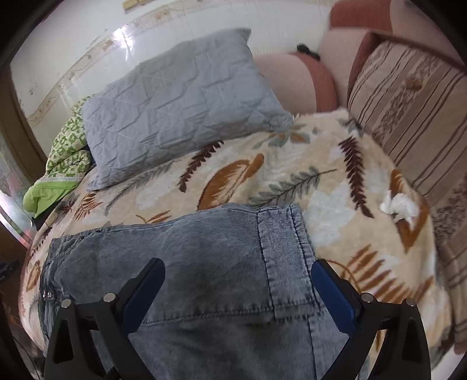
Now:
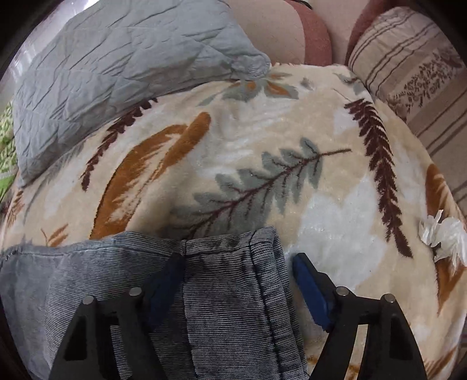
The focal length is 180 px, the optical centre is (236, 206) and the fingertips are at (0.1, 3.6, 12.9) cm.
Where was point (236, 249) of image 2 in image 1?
[284, 207]
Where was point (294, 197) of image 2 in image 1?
[305, 192]
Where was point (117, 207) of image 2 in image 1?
[215, 199]
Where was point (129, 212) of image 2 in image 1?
[223, 201]
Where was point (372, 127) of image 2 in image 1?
[353, 155]
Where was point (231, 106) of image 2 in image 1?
[273, 150]
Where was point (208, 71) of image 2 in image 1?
[255, 125]
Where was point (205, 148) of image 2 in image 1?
[262, 172]
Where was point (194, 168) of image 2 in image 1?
[258, 180]
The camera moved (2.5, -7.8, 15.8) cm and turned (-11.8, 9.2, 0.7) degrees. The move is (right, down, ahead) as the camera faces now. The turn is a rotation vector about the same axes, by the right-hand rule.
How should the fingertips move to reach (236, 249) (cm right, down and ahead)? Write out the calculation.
In image 1: (284, 207)
Lens distortion: small
Corrected for the turn = (284, 207) rotated by (11.8, -9.2, -0.7) degrees = (254, 169)
Shift in y = 169 − 249 = -80 px
Pixels from centre = 169 − 206 = -37 px
Depth = (focal length × move down − pixels from centre × move ahead) / shift = (180 × (-7.8) − (-37) × 15.8) / (-80) = (-1404 − (-584.6)) / (-80) = -819.4 / (-80) = 10.2 cm
Right of the camera = (x − centre x) × depth / focal length = (236 − 236) × 10.2 / 180 = 0.0 cm
Down from the camera = (y − centre y) × depth / focal length = (249 − 206) × 10.2 / 180 = 2.4 cm
Offset = (right, down, depth) − fingertips = (0.0, 2.4, 10.2) − (0.1, 3.6, 12.9) = (-0.1, -1.2, -2.7) cm
Would closing now pinch that exact spot? no
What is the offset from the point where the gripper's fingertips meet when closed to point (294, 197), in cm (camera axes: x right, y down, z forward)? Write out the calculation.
In image 1: (305, 192)
Lens distortion: small
Corrected for the turn = (305, 192) rotated by (11.8, -9.2, -0.7) degrees = (275, 154)
Shift in y = 154 − 197 = -43 px
Pixels from centre = 154 − 206 = -52 px
Depth = (focal length × move down − pixels from centre × move ahead) / shift = (180 × (-7.8) − (-52) × 15.8) / (-43) = (-1404 − (-821.6)) / (-43) = -582.4 / (-43) = 13.5 cm
Right of the camera = (x − centre x) × depth / focal length = (294 − 236) × 13.5 / 180 = 4.3 cm
Down from the camera = (y − centre y) × depth / focal length = (197 − 206) × 13.5 / 180 = -0.7 cm
Offset = (right, down, depth) − fingertips = (4.3, -0.7, 13.5) − (0.1, 3.6, 12.9) = (4.2, -4.3, 0.6) cm
Would closing now pinch that exact spot? no
